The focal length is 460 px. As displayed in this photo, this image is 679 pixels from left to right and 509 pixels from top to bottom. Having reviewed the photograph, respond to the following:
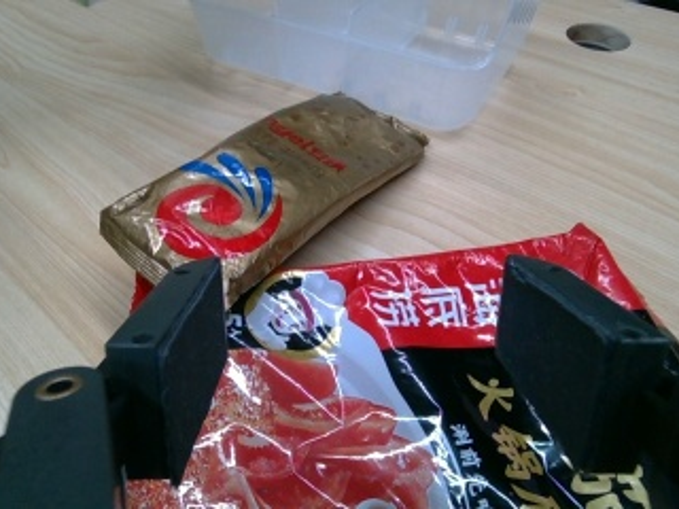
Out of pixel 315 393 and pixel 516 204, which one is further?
pixel 516 204

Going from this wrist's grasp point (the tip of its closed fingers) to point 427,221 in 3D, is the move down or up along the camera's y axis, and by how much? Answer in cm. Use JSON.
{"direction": "up", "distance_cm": 2.4}

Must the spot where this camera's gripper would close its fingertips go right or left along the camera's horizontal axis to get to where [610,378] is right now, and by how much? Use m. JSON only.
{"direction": "right", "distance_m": 0.035}

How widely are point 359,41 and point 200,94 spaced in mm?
125

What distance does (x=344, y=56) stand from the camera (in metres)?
0.292

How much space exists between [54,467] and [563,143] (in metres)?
0.318

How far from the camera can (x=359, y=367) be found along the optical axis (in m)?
0.168

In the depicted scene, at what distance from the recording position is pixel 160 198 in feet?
0.612

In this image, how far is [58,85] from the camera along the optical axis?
1.110ft

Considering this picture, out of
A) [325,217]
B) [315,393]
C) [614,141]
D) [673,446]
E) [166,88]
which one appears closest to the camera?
[673,446]

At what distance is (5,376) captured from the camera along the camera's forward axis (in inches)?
7.56

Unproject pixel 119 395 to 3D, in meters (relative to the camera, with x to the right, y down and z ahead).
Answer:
(-0.031, 0.020, 0.065)

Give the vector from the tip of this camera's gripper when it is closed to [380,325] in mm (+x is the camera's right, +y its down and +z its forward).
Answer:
(11, 21, 66)

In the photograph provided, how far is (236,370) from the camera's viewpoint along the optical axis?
16.2 cm

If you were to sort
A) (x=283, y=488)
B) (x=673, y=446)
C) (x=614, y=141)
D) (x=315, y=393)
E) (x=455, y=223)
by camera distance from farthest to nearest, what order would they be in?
(x=614, y=141), (x=455, y=223), (x=315, y=393), (x=283, y=488), (x=673, y=446)

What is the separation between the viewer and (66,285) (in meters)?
0.223

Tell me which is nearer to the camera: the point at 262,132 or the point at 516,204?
the point at 262,132

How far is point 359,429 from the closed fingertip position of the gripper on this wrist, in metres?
0.066

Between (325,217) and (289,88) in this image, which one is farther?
(289,88)

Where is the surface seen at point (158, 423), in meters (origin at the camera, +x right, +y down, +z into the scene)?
(-0.026, 0.025, 0.066)

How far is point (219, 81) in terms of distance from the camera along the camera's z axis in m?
0.342

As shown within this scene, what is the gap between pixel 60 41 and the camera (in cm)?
38.2

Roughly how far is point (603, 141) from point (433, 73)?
0.122 m

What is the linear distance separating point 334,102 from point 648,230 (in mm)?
185

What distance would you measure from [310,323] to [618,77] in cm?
31.9

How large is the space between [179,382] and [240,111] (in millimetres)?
277

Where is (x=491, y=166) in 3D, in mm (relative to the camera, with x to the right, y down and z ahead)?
(92, -53, 282)
